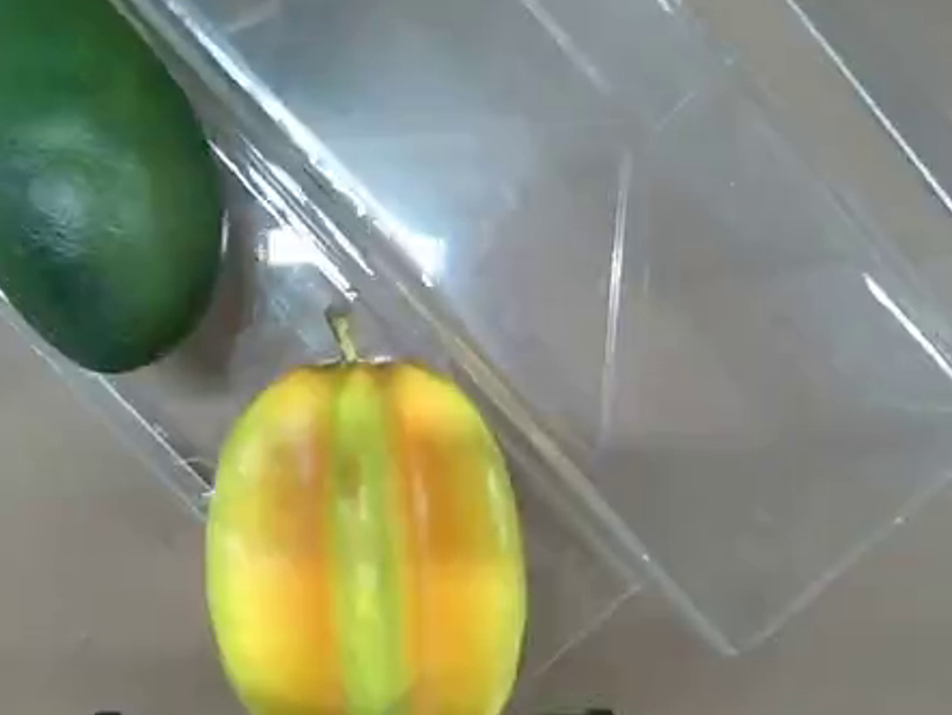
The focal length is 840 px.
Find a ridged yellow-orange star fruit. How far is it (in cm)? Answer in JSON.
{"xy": [365, 571], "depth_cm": 17.0}
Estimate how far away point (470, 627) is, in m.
0.182
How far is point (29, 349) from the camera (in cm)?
25.4
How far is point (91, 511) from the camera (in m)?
0.261
